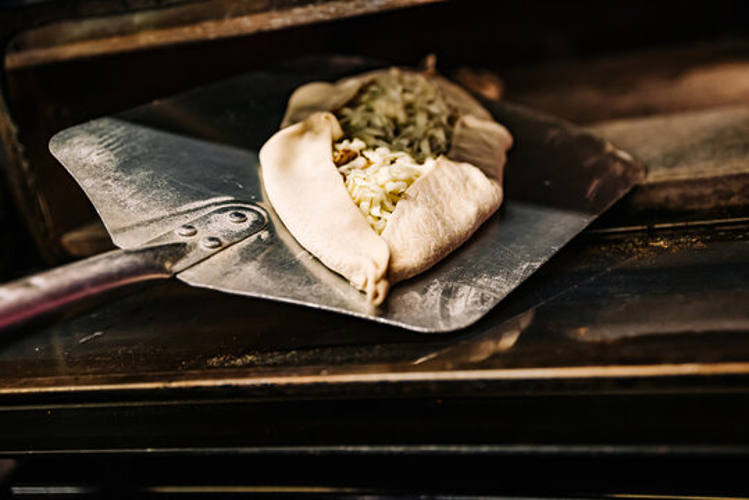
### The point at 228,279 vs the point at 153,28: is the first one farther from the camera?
nope

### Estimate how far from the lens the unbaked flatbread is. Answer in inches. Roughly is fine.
approximately 18 inches

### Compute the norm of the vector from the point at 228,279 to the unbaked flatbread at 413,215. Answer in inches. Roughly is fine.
approximately 5 inches

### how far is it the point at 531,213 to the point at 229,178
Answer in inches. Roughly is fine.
approximately 9 inches

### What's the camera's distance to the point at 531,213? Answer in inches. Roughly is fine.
approximately 20 inches

